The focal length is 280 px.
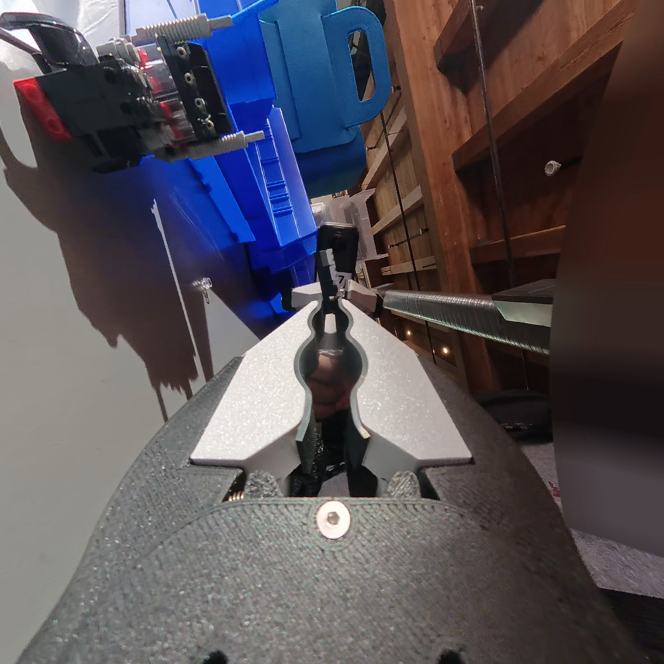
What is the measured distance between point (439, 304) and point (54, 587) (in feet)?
13.181

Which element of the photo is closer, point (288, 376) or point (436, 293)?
point (288, 376)

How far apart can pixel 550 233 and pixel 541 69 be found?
4.802 feet

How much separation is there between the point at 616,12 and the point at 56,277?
3.090 m

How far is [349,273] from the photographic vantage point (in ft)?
1.018

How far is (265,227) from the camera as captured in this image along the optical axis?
31.1 cm

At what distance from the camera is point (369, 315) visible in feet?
0.702

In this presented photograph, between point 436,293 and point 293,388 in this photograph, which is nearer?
point 293,388

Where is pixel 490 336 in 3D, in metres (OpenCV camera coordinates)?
(1.583, 0.047, 2.775)

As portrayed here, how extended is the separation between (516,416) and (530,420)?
0.011 meters

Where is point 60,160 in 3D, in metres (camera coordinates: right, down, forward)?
(-0.095, -0.060, 0.098)

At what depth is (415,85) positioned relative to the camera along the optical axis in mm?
3460

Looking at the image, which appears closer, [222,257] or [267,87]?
[222,257]

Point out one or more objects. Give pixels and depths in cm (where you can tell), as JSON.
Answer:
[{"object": "main lego model", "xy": [126, 97], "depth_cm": 9.3}, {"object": "blue bin", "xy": [251, 162]}, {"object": "white table", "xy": [54, 323], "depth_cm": 7.8}, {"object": "small black-and-grey lego sub-assembly", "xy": [329, 278], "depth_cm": 14.1}]

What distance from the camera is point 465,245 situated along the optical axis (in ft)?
12.611

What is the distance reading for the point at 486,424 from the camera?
0.237 ft

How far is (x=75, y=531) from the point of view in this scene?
0.069 m

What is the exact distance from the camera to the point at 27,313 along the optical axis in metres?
0.072
